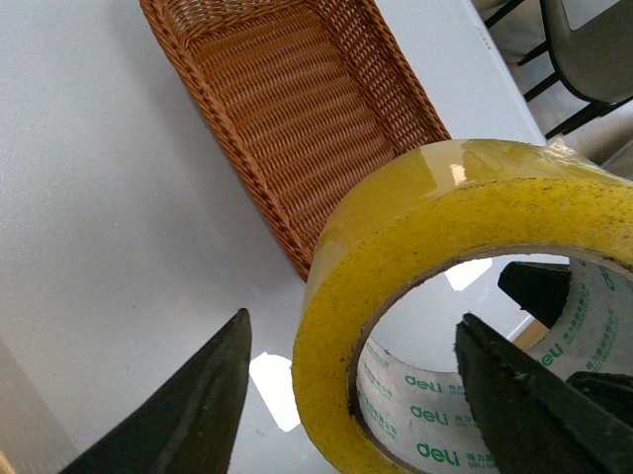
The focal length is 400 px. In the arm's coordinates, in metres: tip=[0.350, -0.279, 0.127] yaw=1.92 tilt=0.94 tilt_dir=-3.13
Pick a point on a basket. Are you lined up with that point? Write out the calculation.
Basket: at (298, 110)
Where the gripper would land, going straight down: (350, 325)
Error right in the picture ≈ 0.087 m (as if seen from straight overhead; perspective puts the point's pixel left of the landing spot)
Error up in the picture ≈ 0.281 m
Picture right, in the arm's axes = (cos(yaw), sin(yaw)) = (cos(1.92), sin(1.92)) = (-0.342, 0.940)
Picture up, in the arm's axes = (-sin(yaw), cos(yaw)) = (-0.940, -0.342)
Move = error right × picture right + error up × picture up = 0.087 × (-0.342, 0.940) + 0.281 × (-0.940, -0.342) = (-0.294, -0.014) m
Goal = tip + move = (0.350, -0.279) + (-0.294, -0.014) = (0.056, -0.293) m
Distance to move = √((-0.294)² + (-0.014)²) = 0.294 m
Lined up (within 0.02 m)? 0.294 ≥ 0.02, so no
